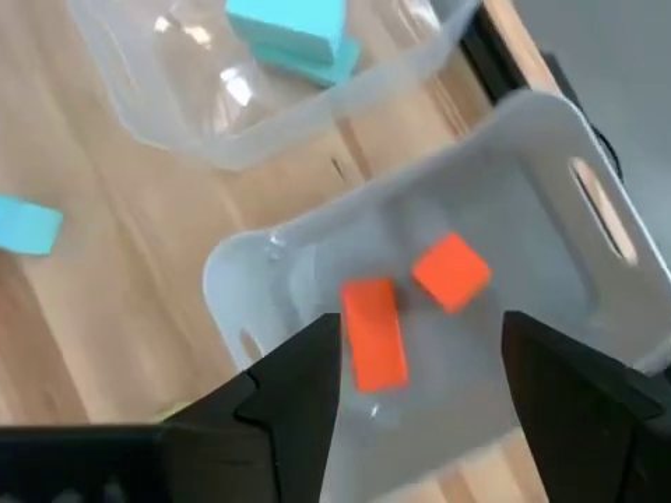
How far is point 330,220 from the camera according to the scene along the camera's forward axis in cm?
28.1

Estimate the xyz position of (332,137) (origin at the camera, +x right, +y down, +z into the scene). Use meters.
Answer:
(-0.002, -0.078, 0.314)

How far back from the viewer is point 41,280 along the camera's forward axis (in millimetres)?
322

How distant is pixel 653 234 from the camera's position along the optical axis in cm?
107.6

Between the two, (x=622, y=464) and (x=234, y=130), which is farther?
(x=234, y=130)

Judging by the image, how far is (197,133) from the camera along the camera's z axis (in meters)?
0.324

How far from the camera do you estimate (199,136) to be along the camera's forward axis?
0.324 meters

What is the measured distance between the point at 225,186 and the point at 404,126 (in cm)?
12.9

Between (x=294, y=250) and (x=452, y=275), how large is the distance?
113 mm

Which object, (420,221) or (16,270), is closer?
(420,221)

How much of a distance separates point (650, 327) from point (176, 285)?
280 millimetres

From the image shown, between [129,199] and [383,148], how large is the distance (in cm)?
17.6

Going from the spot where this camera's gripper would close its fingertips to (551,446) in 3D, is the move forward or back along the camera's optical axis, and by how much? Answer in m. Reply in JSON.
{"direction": "back", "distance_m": 0.030}

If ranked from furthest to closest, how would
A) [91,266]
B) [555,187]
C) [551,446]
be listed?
[91,266]
[555,187]
[551,446]

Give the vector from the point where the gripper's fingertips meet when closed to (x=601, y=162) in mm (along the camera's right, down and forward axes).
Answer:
(107, -62, 99)

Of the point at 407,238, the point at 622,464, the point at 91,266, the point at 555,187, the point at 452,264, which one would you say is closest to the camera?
the point at 622,464

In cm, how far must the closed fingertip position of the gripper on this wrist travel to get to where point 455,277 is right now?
12.1

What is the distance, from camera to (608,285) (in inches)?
9.75

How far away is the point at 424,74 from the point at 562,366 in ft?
0.902

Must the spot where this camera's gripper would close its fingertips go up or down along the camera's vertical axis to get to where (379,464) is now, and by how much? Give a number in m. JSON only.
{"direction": "down", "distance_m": 0.100}

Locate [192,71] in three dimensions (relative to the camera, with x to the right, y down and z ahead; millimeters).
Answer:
(-100, -126, 330)

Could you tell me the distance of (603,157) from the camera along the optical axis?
8.06 inches

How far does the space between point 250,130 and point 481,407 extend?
223mm

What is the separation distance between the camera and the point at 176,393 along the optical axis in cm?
30.5

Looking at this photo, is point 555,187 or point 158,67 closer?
point 555,187

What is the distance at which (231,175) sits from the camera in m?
0.319

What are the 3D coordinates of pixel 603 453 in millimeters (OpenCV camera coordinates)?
(39, 29, 61)
